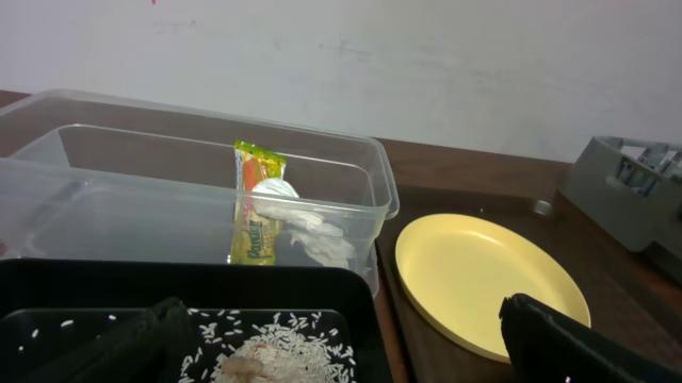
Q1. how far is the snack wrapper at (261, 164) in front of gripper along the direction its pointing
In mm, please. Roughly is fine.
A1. 249 mm.

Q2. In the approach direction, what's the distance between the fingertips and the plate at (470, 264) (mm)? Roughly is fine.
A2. 226 mm.

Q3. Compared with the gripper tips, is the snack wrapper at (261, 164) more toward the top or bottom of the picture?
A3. Top.

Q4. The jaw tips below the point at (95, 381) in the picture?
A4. No.

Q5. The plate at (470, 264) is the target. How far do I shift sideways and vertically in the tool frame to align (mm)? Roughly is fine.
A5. Right: 136 mm; down: 159 mm.

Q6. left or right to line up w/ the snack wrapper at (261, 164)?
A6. Left.

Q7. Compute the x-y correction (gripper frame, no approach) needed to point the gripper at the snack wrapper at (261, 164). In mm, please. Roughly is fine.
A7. Left: 81 mm; down: 54 mm.

